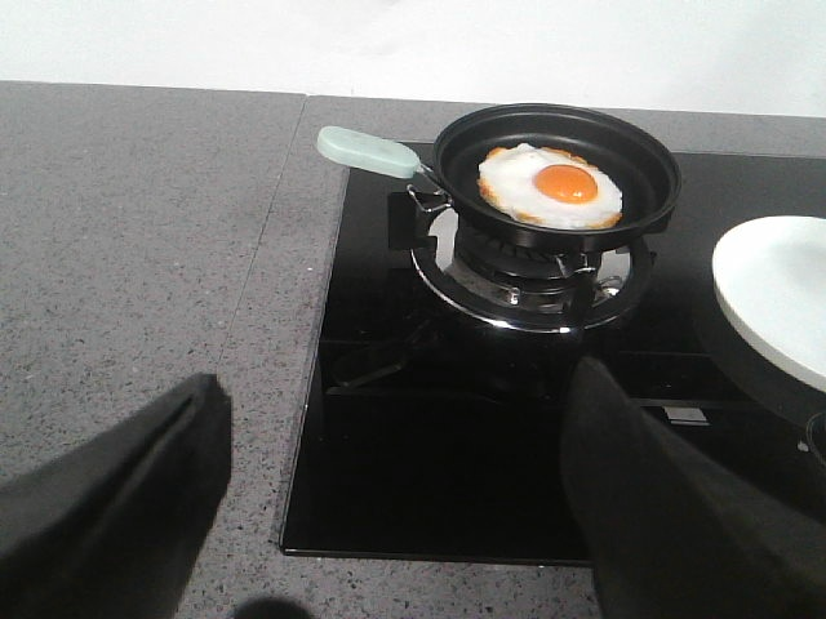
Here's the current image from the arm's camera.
Q: Camera distance of the fried egg at (546, 187)? (Unit: mm)
A: Approximately 420 mm
Q: Tell me the distance from the camera to the pale green handle at (354, 148). (Unit: mm)
A: Approximately 379 mm
Q: So how long's the pale green handle at (354, 148)? (Unit: mm)
A: Approximately 64 mm
